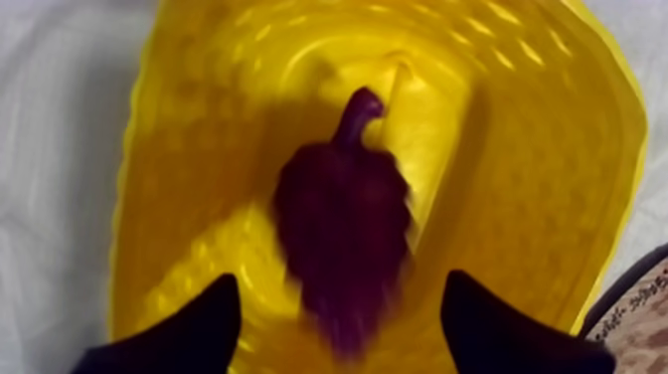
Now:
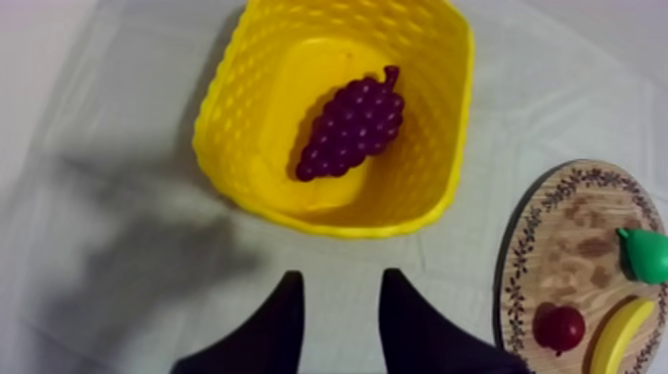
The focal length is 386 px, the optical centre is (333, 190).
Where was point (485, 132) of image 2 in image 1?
hidden
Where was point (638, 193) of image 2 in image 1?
out of view
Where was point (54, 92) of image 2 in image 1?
out of view
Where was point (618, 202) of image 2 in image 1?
out of view
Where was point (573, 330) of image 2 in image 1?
out of view
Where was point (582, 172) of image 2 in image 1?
out of view
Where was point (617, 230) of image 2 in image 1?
out of view
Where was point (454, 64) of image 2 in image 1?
[595, 181]
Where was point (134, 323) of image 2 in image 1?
out of view
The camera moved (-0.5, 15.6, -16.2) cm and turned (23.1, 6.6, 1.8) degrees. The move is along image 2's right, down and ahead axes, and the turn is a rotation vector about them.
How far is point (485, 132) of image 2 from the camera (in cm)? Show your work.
Match in image 1: hidden, so can't triangulate
Depth by eye ~ 40.0 cm
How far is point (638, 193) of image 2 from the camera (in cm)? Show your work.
Match in image 1: out of view, so can't triangulate
Depth by eye ~ 41.3 cm
